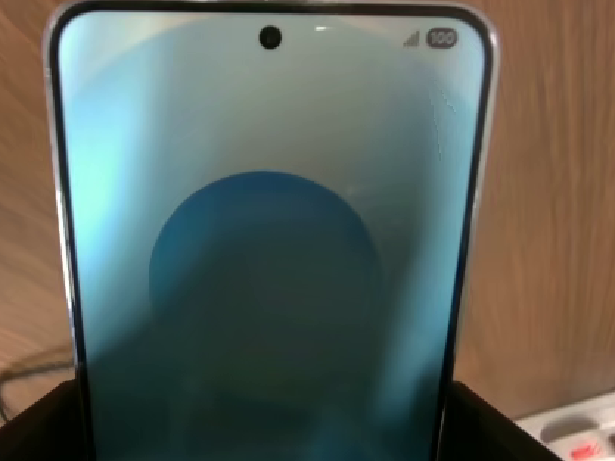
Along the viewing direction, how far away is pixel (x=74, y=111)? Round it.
approximately 7 centimetres

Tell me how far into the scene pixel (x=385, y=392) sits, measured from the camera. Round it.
approximately 9 centimetres

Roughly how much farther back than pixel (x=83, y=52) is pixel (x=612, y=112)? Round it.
approximately 11 centimetres

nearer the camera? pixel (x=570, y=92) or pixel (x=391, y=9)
pixel (x=391, y=9)

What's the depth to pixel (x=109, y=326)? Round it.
approximately 8 centimetres

